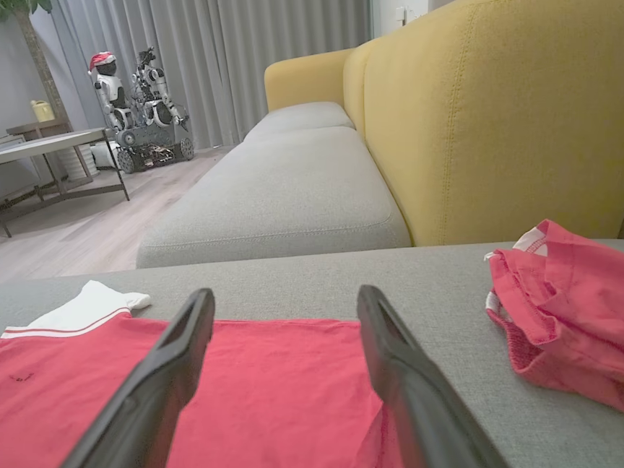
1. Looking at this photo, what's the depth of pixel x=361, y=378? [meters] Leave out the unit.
0.269
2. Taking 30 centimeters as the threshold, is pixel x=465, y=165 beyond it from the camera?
Yes.
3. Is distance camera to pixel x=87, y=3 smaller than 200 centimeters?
No.
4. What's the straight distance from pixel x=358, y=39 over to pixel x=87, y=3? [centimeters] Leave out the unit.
258.4
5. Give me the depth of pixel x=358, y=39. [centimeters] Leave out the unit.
347.4
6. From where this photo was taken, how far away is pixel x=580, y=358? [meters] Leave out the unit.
0.223
